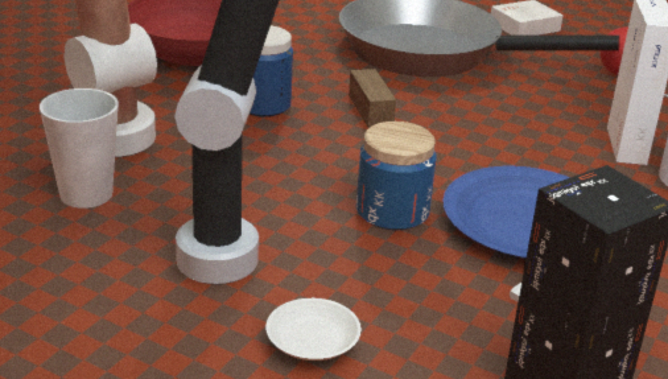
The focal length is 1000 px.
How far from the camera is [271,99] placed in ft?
4.098

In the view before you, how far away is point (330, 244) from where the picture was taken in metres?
1.028

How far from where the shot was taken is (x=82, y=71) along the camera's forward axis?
43.90 inches

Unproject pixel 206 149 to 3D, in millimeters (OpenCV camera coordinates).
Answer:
(-115, -36, 900)

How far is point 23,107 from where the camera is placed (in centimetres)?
125.3

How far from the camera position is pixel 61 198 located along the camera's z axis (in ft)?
3.514

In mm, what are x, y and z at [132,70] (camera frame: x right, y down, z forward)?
(-226, -133, 1122)

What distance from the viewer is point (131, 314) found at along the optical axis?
3.003 ft

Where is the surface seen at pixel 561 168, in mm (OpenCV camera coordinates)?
(274, -25, 1193)

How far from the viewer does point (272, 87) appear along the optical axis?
1241mm

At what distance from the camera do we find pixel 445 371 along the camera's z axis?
34.27 inches

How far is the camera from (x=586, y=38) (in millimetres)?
1382
